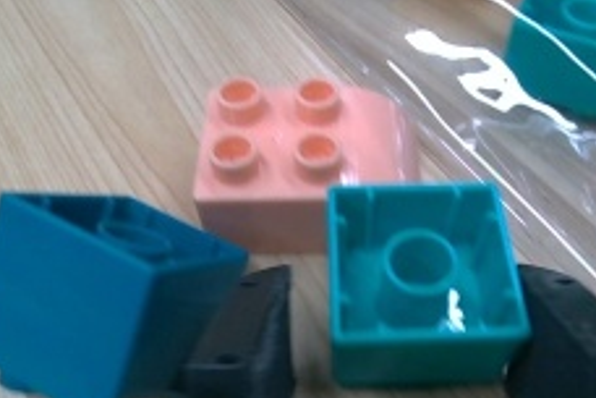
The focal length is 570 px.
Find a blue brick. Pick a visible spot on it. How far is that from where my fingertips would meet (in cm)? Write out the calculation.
Where the fingertips would meet: pixel (399, 313), depth ≈ 11.2 cm
Blue brick: pixel (82, 302), depth ≈ 8.7 cm
Ahead = object depth − fingertip depth = 8.7 − 11.2 = -2.5 cm
Right of the fingertips ≈ -5.1 cm
Down from the fingertips ≈ -0.3 cm
Straight-line distance = √(ahead² + right² + down²) = √((-2.5)² + (-5.1)² + (-0.3)²) = 5.7 cm
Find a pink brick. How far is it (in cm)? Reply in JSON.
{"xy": [307, 153], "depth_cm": 11.1}
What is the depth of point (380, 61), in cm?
15.6
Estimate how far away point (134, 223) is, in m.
0.108
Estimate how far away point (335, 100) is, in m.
0.114
